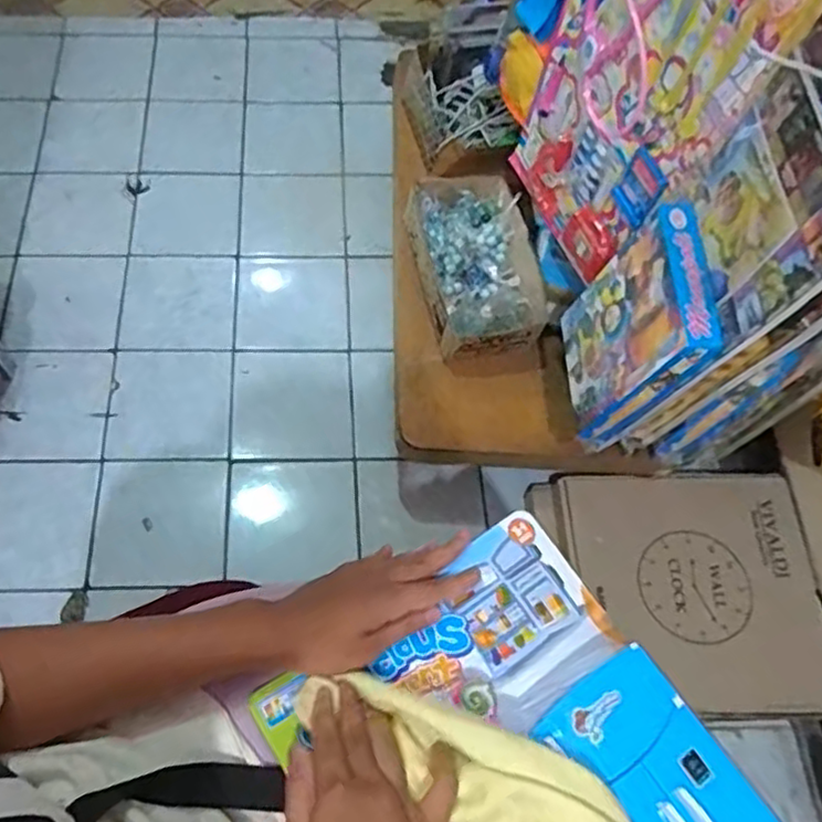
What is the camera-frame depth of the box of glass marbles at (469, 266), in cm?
106.0
